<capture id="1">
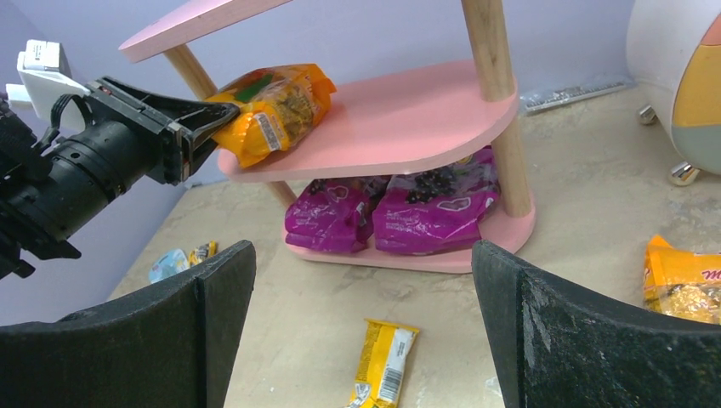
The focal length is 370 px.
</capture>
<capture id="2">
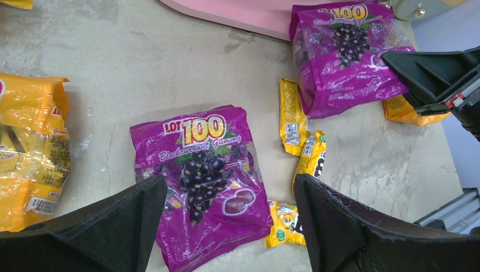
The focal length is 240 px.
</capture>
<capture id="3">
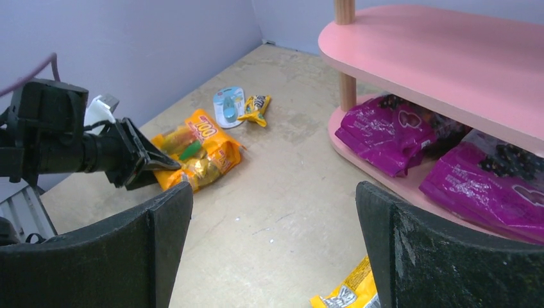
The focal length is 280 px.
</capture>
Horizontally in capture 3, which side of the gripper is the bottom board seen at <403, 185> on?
right
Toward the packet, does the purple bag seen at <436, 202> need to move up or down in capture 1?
down
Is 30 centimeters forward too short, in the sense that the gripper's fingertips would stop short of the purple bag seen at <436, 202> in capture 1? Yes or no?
No
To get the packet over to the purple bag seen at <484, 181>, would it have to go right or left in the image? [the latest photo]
right
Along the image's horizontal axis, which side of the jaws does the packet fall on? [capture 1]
right
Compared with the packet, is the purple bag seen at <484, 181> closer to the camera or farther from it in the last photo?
closer
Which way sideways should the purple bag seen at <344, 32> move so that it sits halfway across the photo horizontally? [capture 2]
left
